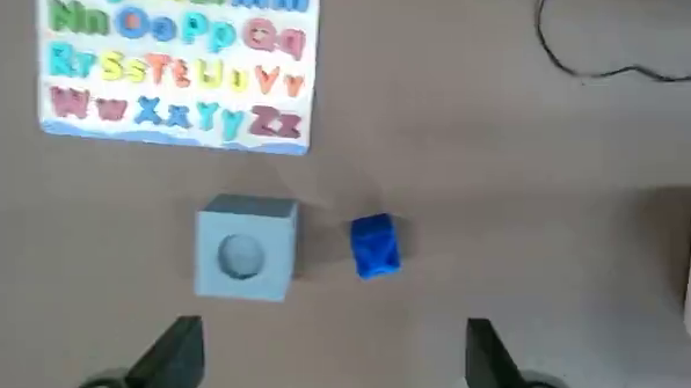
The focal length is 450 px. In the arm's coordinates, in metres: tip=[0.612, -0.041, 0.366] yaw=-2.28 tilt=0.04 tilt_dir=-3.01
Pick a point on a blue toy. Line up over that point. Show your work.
Blue toy: at (376, 247)
Going straight down, the gripper lands at: (349, 173)
Error right in the picture ≈ 0.028 m
Error up in the picture ≈ -0.068 m
Picture right, in the arm's axes = (cos(yaw), sin(yaw)) = (cos(-2.28), sin(-2.28)) = (-0.651, -0.759)
Picture up, in the arm's axes = (-sin(yaw), cos(yaw)) = (0.759, -0.651)
Move = error right · picture right + error up · picture up = 0.028 · (-0.651, -0.759) + (-0.068) · (0.759, -0.651) = (-0.070, 0.023) m
New position = tip + move = (0.612, -0.041) + (-0.070, 0.023) = (0.542, -0.018) m
Distance to move = √((-0.070)² + 0.023²) = 0.074 m
Lined up before moving (within 0.02 m)? 0.074 ≥ 0.02, so no
